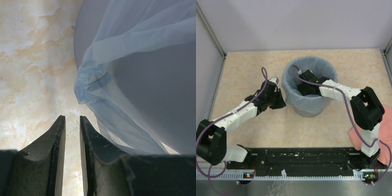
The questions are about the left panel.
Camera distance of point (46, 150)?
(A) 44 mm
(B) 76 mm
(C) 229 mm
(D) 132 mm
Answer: B
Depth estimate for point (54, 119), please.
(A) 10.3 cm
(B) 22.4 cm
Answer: B
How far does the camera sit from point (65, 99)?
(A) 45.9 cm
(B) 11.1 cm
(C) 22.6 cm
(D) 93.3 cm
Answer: C
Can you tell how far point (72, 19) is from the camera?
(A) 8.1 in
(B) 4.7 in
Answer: A
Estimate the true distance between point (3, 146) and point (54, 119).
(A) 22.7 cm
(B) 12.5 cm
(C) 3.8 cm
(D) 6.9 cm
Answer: D
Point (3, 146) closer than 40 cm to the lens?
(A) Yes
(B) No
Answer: A
